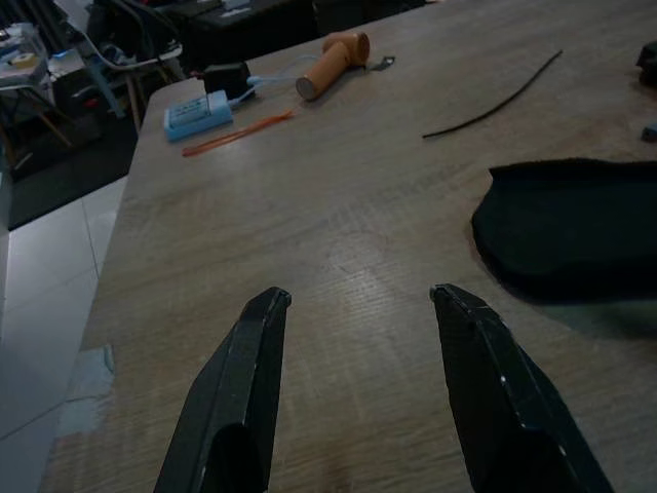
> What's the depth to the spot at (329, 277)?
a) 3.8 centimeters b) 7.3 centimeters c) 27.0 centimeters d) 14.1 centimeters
c
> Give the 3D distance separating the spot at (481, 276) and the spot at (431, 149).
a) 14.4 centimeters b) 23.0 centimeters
a
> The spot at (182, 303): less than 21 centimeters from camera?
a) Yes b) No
b
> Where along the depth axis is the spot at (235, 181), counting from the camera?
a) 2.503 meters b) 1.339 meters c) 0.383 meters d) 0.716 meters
c
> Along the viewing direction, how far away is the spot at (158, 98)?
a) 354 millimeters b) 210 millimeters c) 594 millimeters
c
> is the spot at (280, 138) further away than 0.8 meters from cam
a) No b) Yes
a
